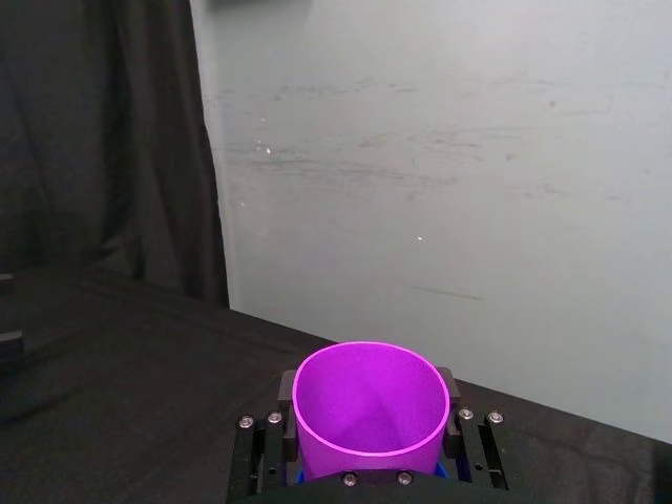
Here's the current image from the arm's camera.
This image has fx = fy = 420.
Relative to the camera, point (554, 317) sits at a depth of 60 centimeters.
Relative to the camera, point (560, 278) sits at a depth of 59 centimeters.
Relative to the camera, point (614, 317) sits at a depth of 56 centimeters.
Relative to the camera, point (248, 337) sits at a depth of 47 centimeters.
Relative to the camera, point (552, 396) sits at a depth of 64 centimeters.
